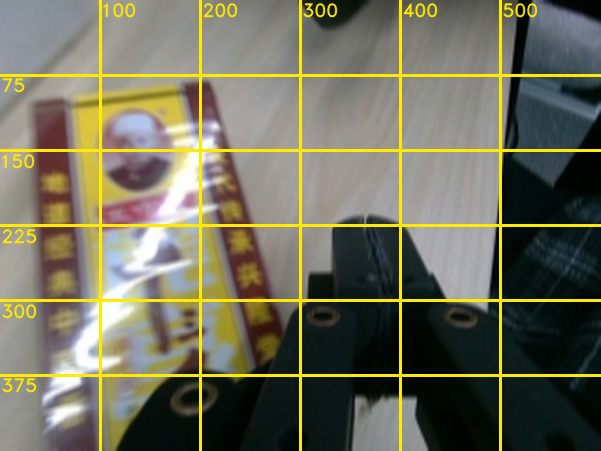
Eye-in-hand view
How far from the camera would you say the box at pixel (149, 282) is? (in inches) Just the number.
4.5

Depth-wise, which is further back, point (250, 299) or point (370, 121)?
point (370, 121)

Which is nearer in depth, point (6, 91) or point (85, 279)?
point (85, 279)

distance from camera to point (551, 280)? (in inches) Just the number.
9.2

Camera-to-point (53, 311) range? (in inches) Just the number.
4.3

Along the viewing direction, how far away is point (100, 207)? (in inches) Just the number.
4.9

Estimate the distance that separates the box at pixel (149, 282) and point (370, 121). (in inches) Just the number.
4.8

